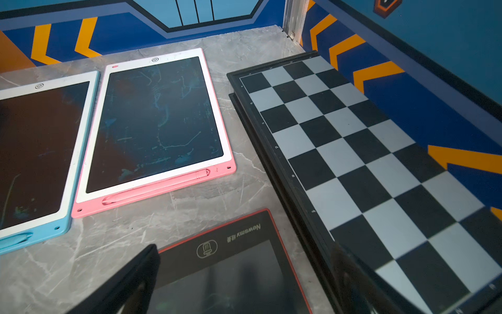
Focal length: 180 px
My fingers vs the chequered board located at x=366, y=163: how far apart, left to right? 12.5 centimeters right
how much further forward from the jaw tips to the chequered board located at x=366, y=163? 9.9 centimeters
